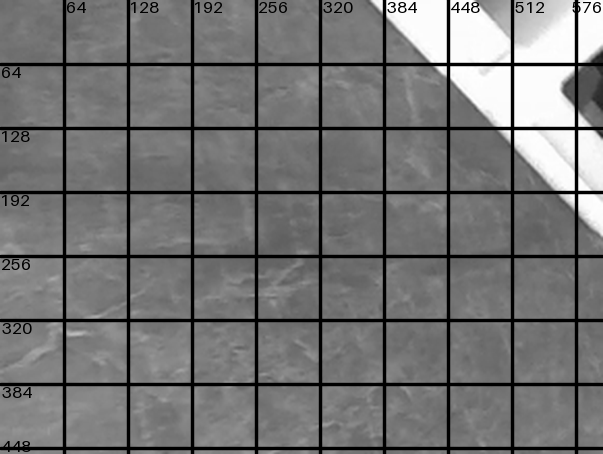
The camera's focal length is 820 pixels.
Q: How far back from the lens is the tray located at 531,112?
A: ~14.6 inches.
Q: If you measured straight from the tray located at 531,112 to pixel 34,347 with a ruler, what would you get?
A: ~9.3 inches.
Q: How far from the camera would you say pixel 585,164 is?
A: ~15.2 inches.
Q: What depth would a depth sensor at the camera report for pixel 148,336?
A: ~10.7 inches.
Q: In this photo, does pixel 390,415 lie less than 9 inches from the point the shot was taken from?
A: Nope.
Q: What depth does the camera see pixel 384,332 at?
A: ~13.4 inches.
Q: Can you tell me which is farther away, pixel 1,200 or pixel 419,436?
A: Pixel 419,436.
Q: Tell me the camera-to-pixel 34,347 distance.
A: ~9.7 inches.
